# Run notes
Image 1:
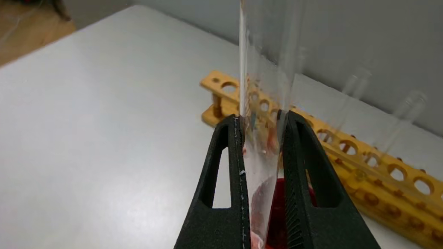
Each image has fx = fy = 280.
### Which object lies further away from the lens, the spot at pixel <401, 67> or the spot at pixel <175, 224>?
the spot at pixel <401, 67>

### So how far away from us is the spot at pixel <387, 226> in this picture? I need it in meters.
0.344 m

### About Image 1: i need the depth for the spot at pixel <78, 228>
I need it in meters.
0.341 m

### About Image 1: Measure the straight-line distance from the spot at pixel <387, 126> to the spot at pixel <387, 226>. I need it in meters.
0.187 m

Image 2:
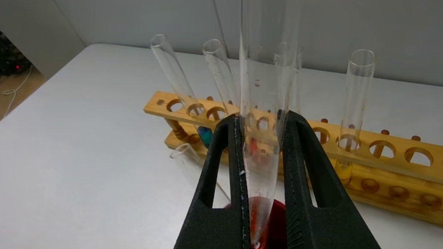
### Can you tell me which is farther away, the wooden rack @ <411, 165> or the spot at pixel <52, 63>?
the spot at pixel <52, 63>

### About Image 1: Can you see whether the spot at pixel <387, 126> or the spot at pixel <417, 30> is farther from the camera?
the spot at pixel <387, 126>

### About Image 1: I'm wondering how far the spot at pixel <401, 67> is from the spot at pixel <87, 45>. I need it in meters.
0.597 m

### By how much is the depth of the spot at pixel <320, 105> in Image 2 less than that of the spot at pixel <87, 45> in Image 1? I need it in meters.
0.195 m

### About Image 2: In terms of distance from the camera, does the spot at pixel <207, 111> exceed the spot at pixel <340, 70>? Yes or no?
no

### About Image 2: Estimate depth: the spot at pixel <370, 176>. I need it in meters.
0.304 m

